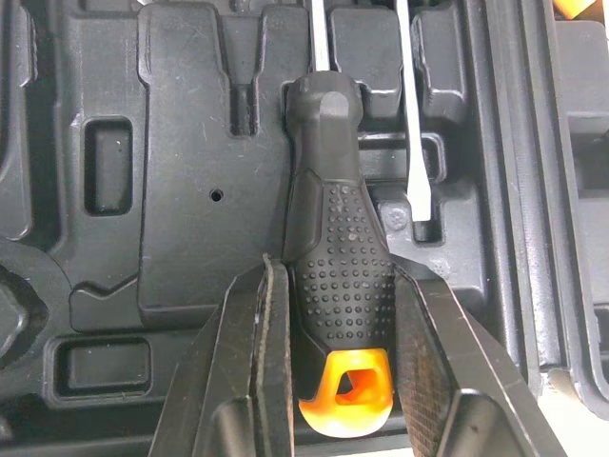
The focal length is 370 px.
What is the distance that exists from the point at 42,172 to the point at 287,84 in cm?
7.6

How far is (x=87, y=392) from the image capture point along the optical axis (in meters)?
0.109

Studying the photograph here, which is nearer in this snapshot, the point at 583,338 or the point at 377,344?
the point at 377,344

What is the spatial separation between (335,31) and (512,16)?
5.5cm

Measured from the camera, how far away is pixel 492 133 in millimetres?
112

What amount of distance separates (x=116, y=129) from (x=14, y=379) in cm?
7.8

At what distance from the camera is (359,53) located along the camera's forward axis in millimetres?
116

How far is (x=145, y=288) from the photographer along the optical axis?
0.101 metres

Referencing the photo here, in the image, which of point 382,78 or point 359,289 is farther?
point 382,78

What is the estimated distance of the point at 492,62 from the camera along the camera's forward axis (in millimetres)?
112

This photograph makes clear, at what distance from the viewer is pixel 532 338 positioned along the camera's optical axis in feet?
0.339

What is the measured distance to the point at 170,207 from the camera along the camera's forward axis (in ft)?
0.343

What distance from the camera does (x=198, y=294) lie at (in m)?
0.103

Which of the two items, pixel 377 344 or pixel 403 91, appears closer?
pixel 377 344

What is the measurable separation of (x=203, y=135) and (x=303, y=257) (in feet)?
0.168

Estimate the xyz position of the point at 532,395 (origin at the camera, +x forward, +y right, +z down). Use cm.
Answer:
(5.6, 3.5, 2.6)

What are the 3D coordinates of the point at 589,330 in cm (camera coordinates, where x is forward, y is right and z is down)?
(10.2, 7.9, 2.8)

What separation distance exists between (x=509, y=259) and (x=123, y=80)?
0.431ft

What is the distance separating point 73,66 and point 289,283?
100 mm

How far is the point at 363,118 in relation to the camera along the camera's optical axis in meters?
0.119

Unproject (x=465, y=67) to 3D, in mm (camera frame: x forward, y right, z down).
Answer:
(117, 51, -51)
